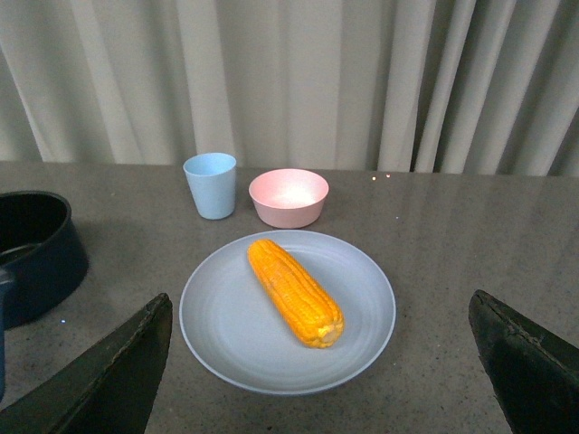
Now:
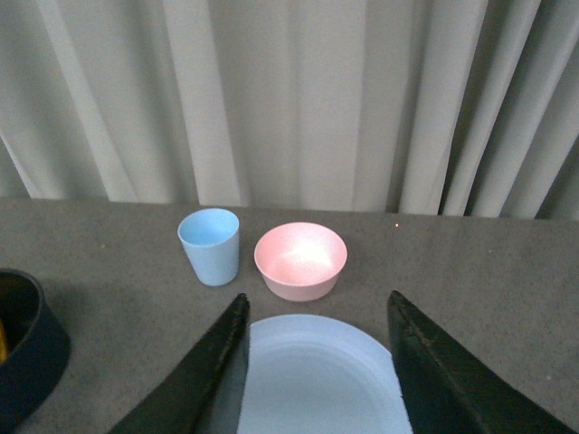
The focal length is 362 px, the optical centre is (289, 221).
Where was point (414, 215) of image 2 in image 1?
[389, 172]
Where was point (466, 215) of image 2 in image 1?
[434, 172]
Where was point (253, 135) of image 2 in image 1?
[247, 98]
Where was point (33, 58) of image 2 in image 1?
[54, 28]
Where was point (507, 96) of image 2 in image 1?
[462, 60]
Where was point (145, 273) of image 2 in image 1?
[151, 212]
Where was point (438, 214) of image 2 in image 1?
[410, 171]
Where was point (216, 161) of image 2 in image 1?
[215, 122]
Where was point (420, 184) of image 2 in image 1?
[393, 142]
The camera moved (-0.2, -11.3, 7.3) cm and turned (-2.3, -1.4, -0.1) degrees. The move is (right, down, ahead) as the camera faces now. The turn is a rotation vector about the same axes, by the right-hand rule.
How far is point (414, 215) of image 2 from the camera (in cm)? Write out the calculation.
Same point in image 1: (389, 172)
Lens distortion: small
With the camera's turn undone = (389, 172) rotated by (2.3, 1.4, 0.1) degrees = (399, 157)
Disparity in y = 157 - 215 = -58 px
Pixels from centre = 157 - 221 = -64 px
Depth = (focal length * move down - pixels from centre * move ahead) / disparity = (362 * (-11.3) - (-64) * 7.3) / (-58) = (-4090.6 - (-467.2)) / (-58) = -3623.4 / (-58) = 62.5 cm
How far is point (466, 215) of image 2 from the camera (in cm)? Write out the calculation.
Same point in image 1: (434, 172)
Lens distortion: small
With the camera's turn undone = (434, 172) rotated by (2.3, 1.4, 0.1) degrees = (445, 157)
Disparity in y = 157 - 215 = -58 px
Pixels from centre = 157 - 221 = -64 px
Depth = (focal length * move down - pixels from centre * move ahead) / disparity = (362 * (-11.3) - (-64) * 7.3) / (-58) = (-4090.6 - (-467.2)) / (-58) = -3623.4 / (-58) = 62.5 cm
